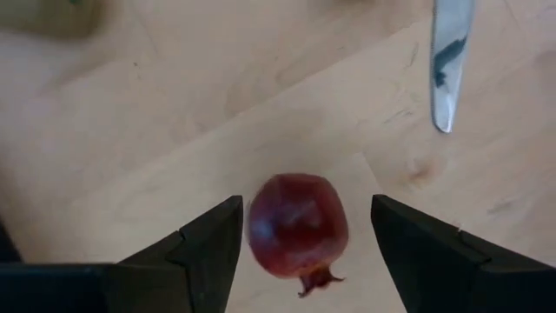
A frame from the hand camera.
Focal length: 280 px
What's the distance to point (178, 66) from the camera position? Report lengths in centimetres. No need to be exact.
approximately 16 centimeters

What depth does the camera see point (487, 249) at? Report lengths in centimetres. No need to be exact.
approximately 6 centimeters

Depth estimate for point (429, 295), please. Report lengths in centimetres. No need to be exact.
approximately 7 centimeters

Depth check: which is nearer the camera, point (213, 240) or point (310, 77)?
point (213, 240)

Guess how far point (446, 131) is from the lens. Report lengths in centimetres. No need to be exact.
approximately 15 centimeters

